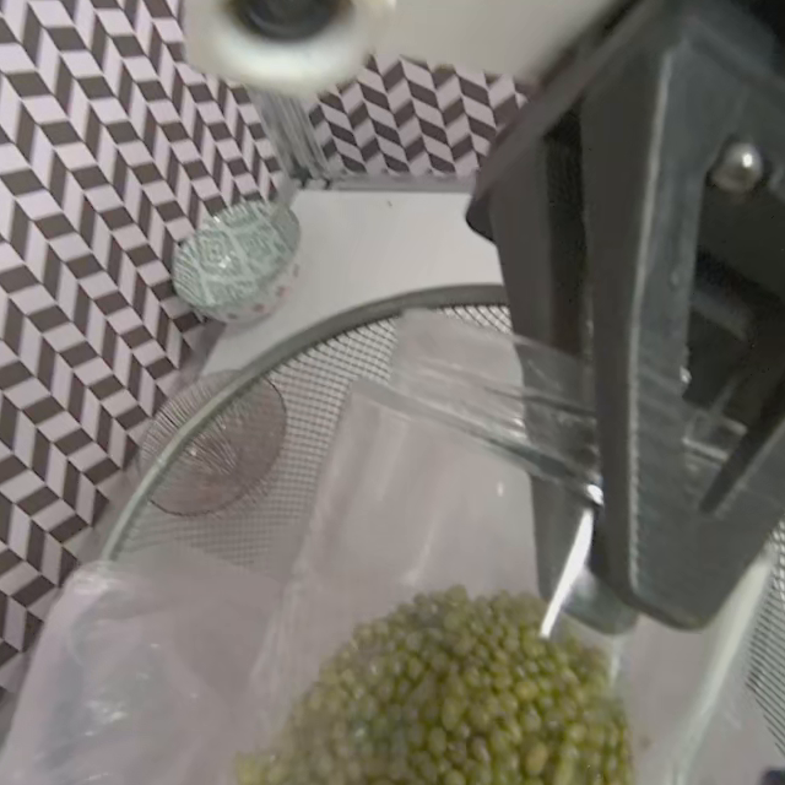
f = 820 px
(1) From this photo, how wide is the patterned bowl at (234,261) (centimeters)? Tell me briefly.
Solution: The width across the patterned bowl at (234,261) works out to 9.5 centimeters.
